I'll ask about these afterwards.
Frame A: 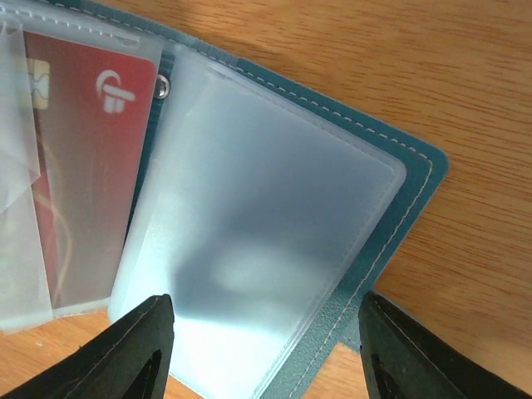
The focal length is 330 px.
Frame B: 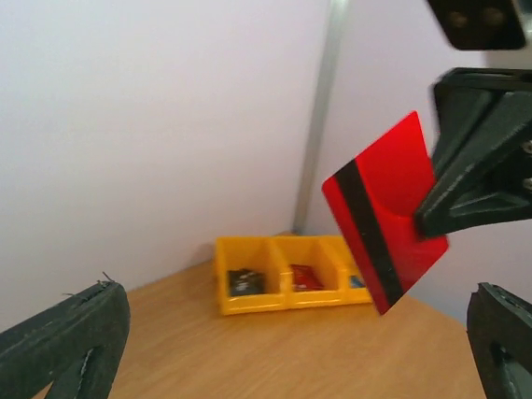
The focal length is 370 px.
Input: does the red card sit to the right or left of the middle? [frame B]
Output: Right.
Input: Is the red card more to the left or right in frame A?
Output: Left.
